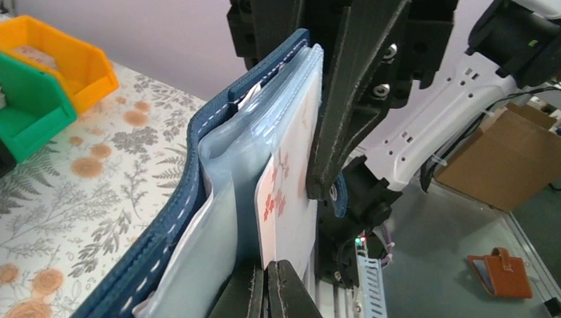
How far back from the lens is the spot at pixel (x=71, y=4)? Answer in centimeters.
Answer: 69.6 cm.
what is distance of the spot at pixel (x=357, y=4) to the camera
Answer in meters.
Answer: 0.127 m.
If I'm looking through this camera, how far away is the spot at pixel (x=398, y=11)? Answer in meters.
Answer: 0.123 m.
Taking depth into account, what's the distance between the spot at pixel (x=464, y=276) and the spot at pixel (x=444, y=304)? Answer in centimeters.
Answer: 10.2 cm.
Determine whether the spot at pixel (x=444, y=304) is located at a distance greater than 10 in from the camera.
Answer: Yes.
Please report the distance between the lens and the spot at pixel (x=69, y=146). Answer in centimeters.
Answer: 49.0 cm.
